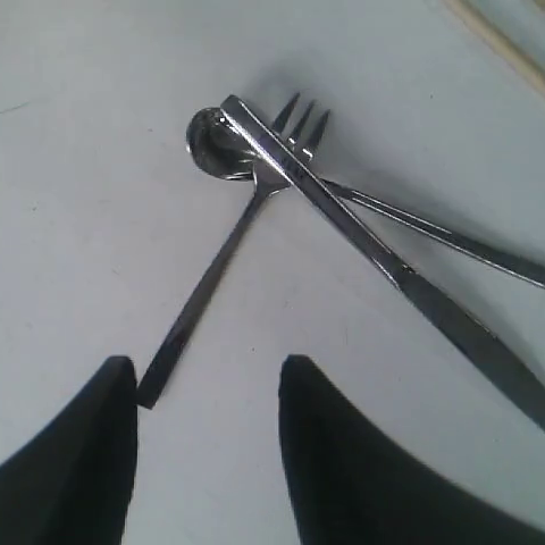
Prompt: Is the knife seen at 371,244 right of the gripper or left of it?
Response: Right, that's it.

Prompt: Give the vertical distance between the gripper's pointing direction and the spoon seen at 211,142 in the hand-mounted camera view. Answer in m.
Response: That's 0.028 m up, gripper frame.

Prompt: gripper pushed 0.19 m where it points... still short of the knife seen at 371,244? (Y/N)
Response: N.

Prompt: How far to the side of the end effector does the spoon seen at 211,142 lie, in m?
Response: Estimate: 0.003 m to the right.

